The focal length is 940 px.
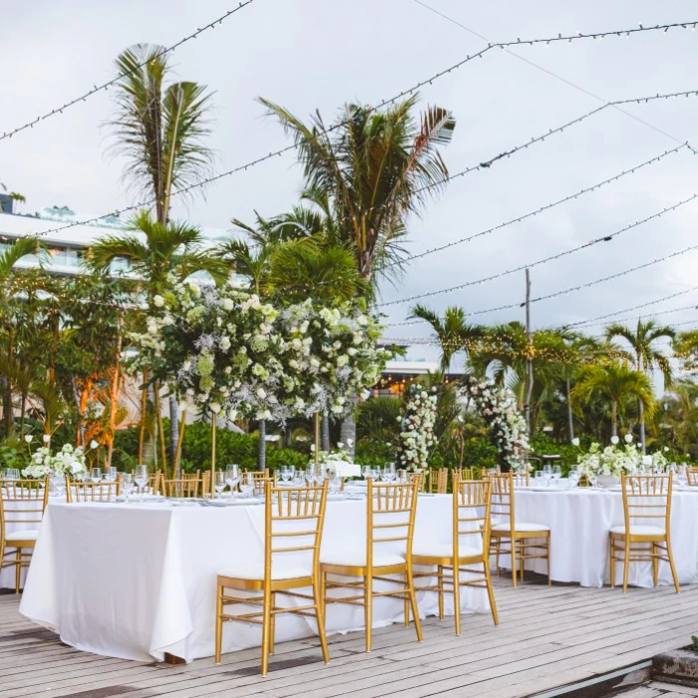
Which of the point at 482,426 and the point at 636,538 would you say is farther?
the point at 482,426

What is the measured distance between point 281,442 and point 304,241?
9.10 meters

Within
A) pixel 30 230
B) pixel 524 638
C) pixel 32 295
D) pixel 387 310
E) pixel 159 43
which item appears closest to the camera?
pixel 524 638

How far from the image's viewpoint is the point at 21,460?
1052cm

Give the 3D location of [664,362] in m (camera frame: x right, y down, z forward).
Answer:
(7.24, 0.31, 21.50)

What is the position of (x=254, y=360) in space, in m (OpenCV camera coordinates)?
(-0.62, 0.08, 6.20)

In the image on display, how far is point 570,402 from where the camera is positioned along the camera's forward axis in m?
23.2

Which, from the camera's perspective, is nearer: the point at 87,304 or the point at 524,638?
the point at 524,638

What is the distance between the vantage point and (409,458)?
37.1ft

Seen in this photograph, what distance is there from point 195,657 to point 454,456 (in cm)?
1003

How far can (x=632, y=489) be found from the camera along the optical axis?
302 inches

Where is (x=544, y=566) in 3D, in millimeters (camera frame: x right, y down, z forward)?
(1708, 1900, 8172)

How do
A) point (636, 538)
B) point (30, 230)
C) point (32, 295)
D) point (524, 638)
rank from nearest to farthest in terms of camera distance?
point (524, 638), point (636, 538), point (32, 295), point (30, 230)

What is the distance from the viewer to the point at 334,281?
11297 mm

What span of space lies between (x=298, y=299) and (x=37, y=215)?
26.1 meters

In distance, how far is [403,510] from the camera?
5543 millimetres

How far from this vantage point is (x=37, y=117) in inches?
397

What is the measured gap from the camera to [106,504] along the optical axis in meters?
5.46

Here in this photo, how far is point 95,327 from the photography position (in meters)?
13.2

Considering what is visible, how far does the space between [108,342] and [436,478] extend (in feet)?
18.0

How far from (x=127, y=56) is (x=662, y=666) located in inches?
381

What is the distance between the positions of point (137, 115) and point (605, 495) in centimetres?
799

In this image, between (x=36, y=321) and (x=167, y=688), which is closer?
(x=167, y=688)
